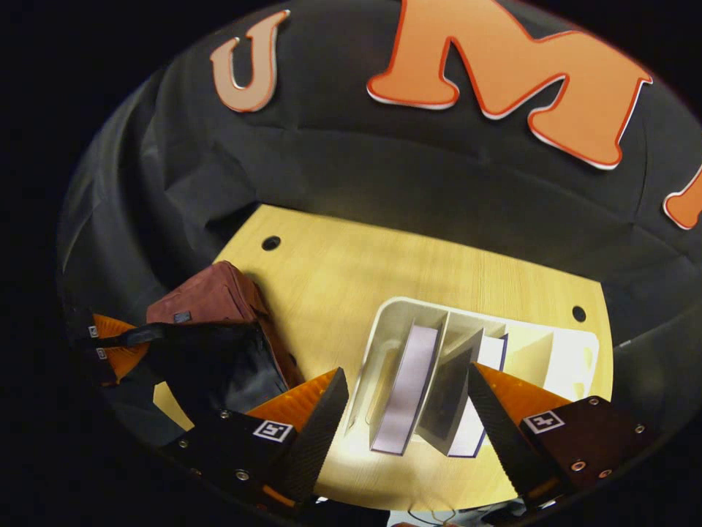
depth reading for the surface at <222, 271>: 42 cm
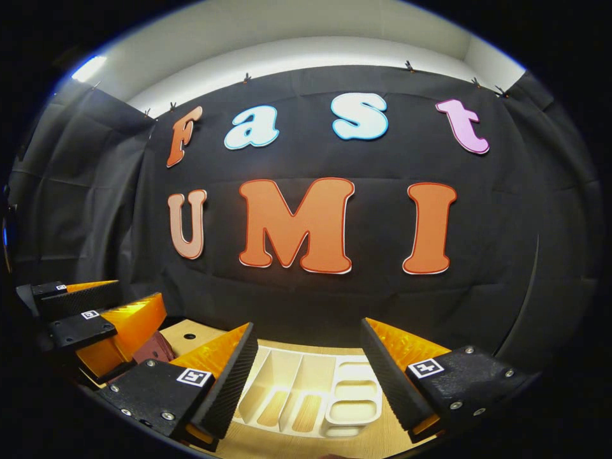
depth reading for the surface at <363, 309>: 56 cm
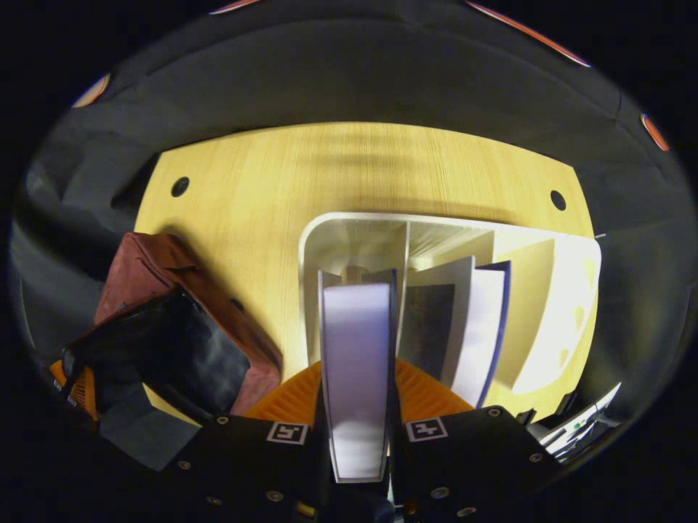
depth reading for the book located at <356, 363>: 11 cm
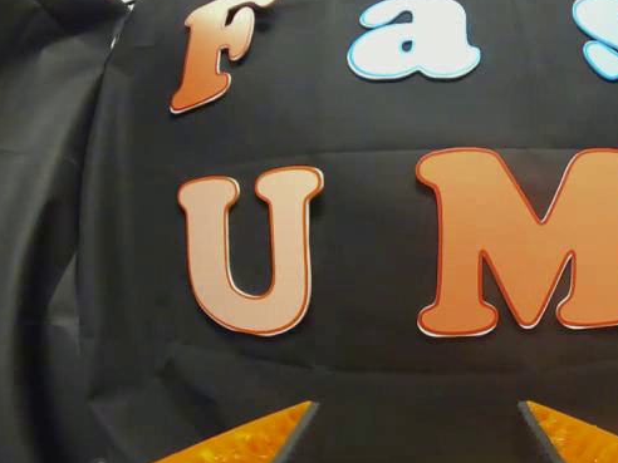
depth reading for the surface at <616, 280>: 47 cm
